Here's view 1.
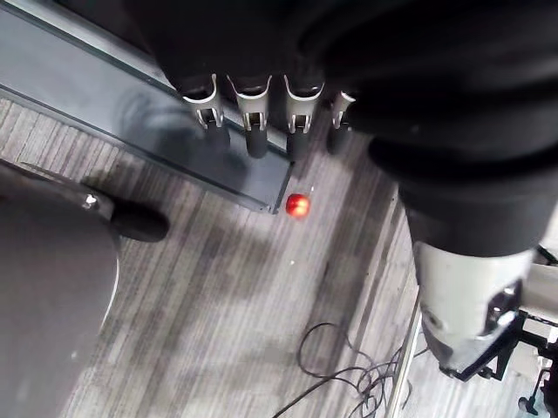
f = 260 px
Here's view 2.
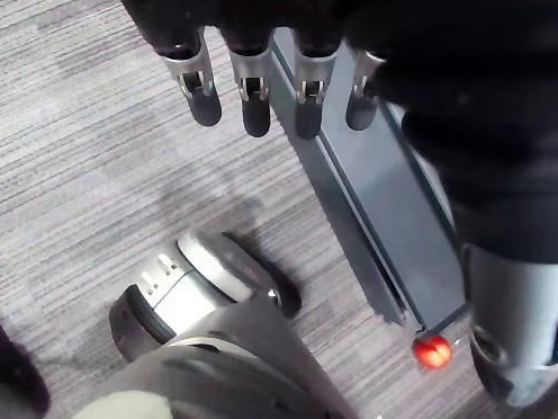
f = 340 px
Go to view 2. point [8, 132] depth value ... 51.5 centimeters
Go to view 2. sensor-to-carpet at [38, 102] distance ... 52.2 centimeters
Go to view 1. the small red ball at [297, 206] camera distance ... 64.9 centimeters
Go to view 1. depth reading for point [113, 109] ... 40.1 centimeters
